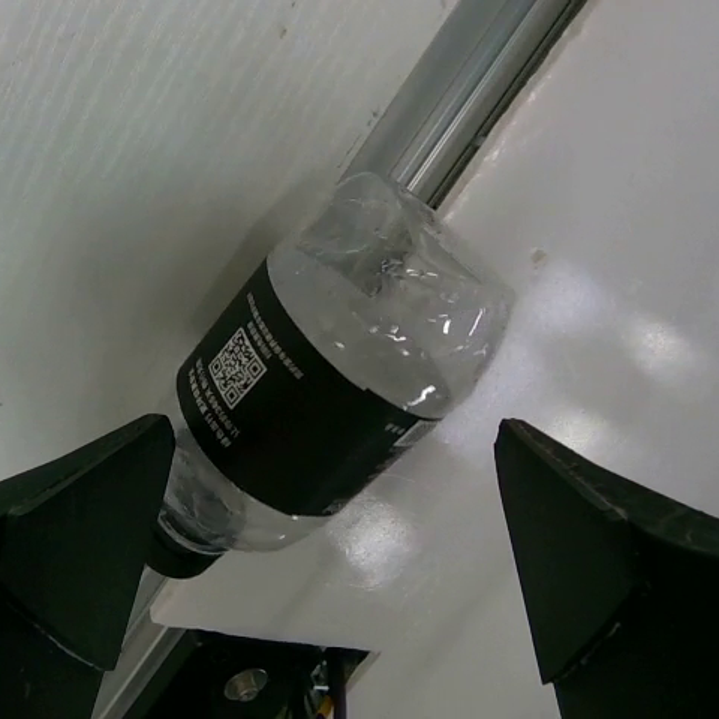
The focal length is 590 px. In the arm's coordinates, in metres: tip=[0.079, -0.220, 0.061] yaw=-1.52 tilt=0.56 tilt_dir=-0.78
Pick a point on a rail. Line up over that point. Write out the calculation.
Rail: pixel (484, 77)
Spot straight below the gripper: (331, 431)
Error right in the picture ≈ 0.071 m
Error up in the picture ≈ 0.077 m
Picture right, in the arm's axes = (cos(yaw), sin(yaw)) = (cos(-1.52), sin(-1.52)) = (0.051, -0.999)
Picture up, in the arm's axes = (-sin(yaw), cos(yaw)) = (0.999, 0.051)
Move = error right * picture right + error up * picture up = 0.071 * (0.051, -0.999) + 0.077 * (0.999, 0.051) = (0.081, -0.067) m
Target = tip + move = (0.079, -0.220) + (0.081, -0.067) = (0.160, -0.287) m
Length of the move = sqrt(0.081^2 + (-0.067)^2) = 0.105 m
Already lined up (within 0.02 m)? 0.105 >= 0.02, so no
